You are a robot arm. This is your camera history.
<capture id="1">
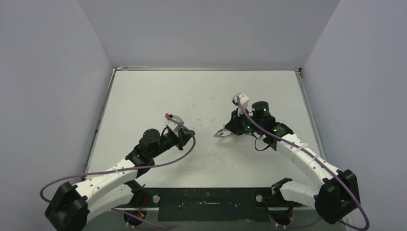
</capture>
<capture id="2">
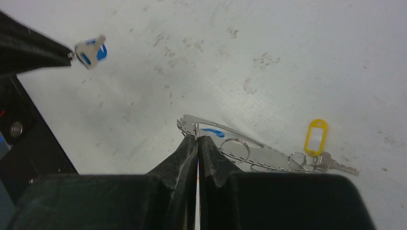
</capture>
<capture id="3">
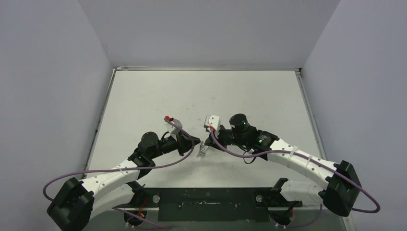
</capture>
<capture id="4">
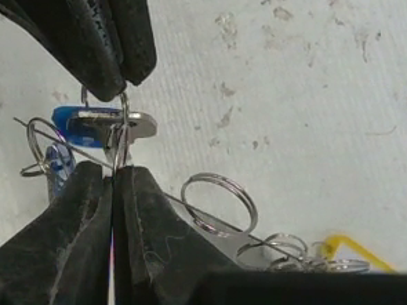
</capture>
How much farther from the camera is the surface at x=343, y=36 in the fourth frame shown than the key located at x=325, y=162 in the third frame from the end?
3 inches.
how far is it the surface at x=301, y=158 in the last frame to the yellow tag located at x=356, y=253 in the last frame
2 inches.
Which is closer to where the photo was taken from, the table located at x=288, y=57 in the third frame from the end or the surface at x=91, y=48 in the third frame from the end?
The surface at x=91, y=48 in the third frame from the end.
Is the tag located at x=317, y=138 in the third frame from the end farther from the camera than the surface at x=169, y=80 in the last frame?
No.
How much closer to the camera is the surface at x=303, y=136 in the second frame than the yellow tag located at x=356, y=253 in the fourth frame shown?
2 inches.
